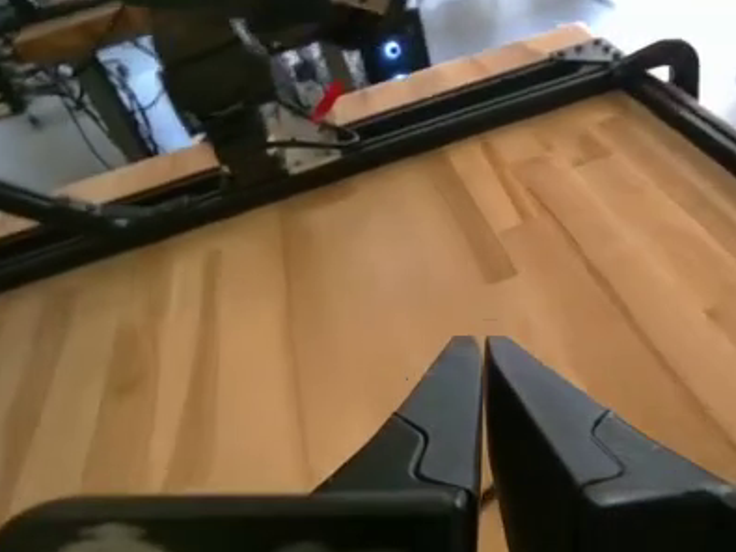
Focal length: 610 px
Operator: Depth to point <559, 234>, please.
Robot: Around 43.6 centimeters.
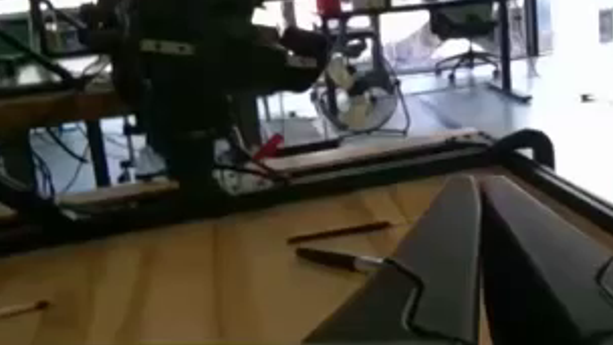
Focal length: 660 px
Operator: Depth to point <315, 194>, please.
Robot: Around 78.2 centimeters.
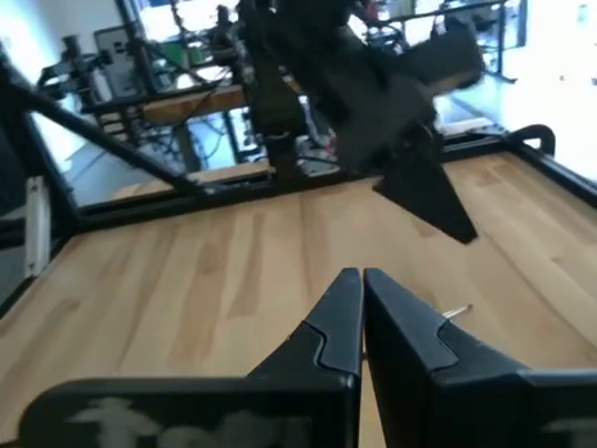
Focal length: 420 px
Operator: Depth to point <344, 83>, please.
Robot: Around 26.7 centimeters.
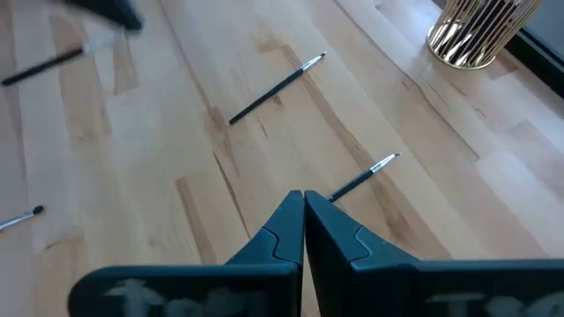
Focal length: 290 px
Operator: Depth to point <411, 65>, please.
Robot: Around 32.9 centimeters.
